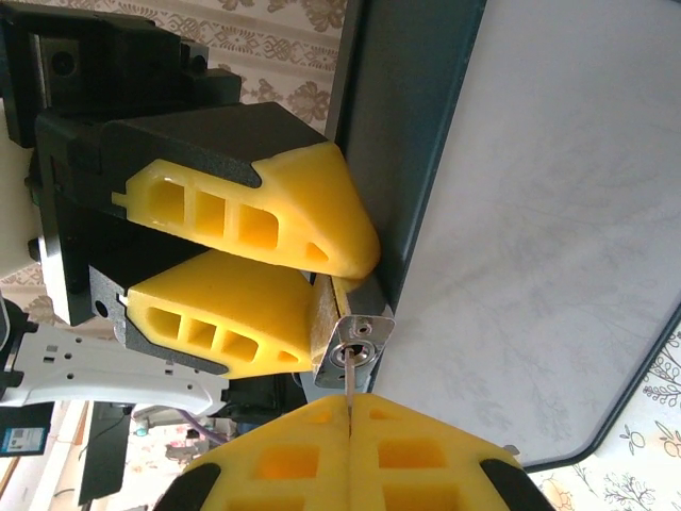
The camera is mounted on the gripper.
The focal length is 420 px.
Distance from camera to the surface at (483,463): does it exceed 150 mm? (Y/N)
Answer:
N.
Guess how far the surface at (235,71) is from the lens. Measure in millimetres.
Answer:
Approximately 635 mm.
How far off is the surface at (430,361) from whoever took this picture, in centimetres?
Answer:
Approximately 12.3 cm.
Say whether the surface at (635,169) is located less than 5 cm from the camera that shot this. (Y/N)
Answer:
N.
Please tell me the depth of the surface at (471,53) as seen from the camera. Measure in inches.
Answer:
Approximately 3.4 in.
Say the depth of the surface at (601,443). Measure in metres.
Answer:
Approximately 0.182 m.
